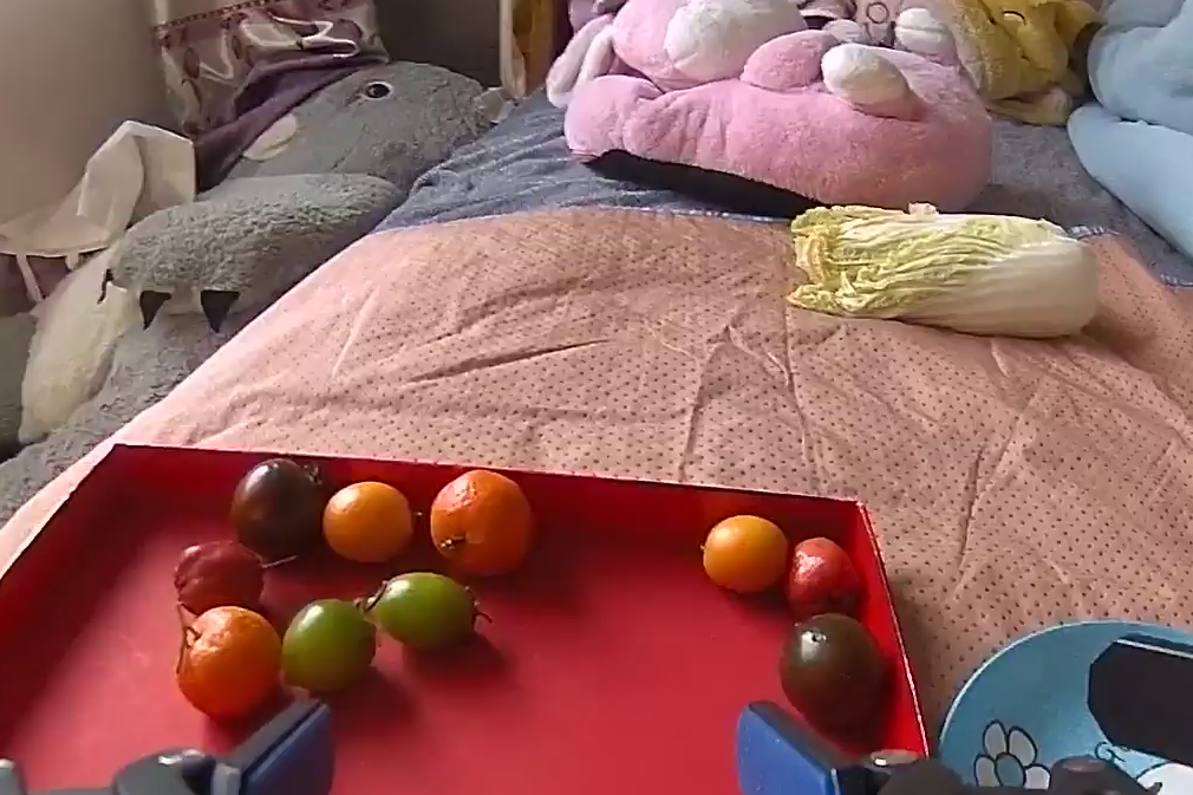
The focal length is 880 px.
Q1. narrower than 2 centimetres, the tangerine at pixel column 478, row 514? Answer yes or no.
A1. no

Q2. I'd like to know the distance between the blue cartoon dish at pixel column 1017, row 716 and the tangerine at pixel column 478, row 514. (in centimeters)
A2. 21.7 centimetres or so.

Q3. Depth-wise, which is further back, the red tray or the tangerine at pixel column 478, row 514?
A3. The tangerine lies farther out.

